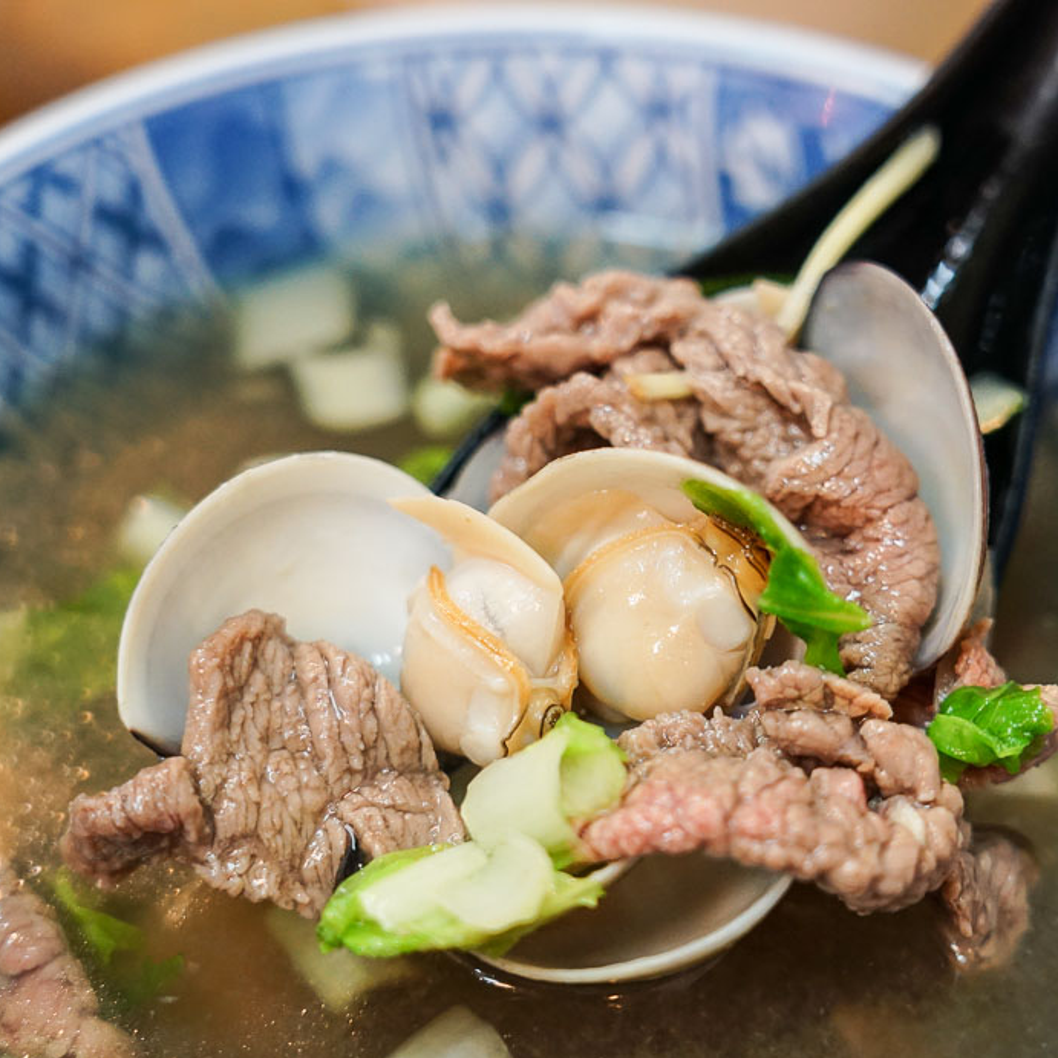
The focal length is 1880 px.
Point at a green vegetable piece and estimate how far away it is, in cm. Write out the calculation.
Pixel: (437, 885)
Endpoints: (322, 916), (596, 882)
Size in pixels = √((596 − 322)² + (916 − 882)²) = 276 px
Physical size ≈ 2.2 cm
Depth = focal length × physical size / size in pixels = 1880 × 2.2 / 276 = 15.0 cm
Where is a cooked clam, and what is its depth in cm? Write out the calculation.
Pixel: (357, 597)
Endpoints: (147, 567), (564, 631)
Size in pixels = √((564 − 147)² + (631 − 567)²) = 422 px
Physical size ≈ 3.9 cm
Depth = focal length × physical size / size in pixels = 1880 × 3.9 / 422 = 17.4 cm
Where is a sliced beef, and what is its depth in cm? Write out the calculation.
Pixel: (731, 424)
Endpoints: (443, 308), (934, 567)
Size in pixels = √((934 − 443)² + (567 − 308)²) = 555 px
Physical size ≈ 5.4 cm
Depth = focal length × physical size / size in pixels = 1880 × 5.4 / 555 = 18.3 cm
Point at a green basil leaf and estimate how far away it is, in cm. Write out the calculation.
Pixel: (787, 574)
Endpoints: (692, 478), (841, 674)
Size in pixels = √((841 − 692)² + (674 − 478)²) = 246 px
Physical size ≈ 2.2 cm
Depth = focal length × physical size / size in pixels = 1880 × 2.2 / 246 = 16.8 cm
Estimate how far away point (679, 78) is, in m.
0.227
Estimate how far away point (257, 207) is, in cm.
22.9
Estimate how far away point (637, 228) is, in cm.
23.7
